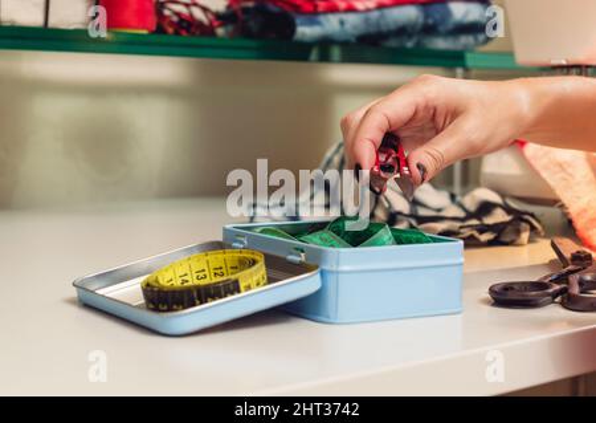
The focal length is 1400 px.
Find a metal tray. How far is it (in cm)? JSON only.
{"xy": [200, 316], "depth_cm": 77.4}
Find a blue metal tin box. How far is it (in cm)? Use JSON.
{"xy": [367, 275], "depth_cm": 81.8}
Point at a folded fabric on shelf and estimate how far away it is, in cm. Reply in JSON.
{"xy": [424, 211], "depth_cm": 120.0}
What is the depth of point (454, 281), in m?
0.848
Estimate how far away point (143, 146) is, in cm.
148.4
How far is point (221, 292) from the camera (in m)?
0.784
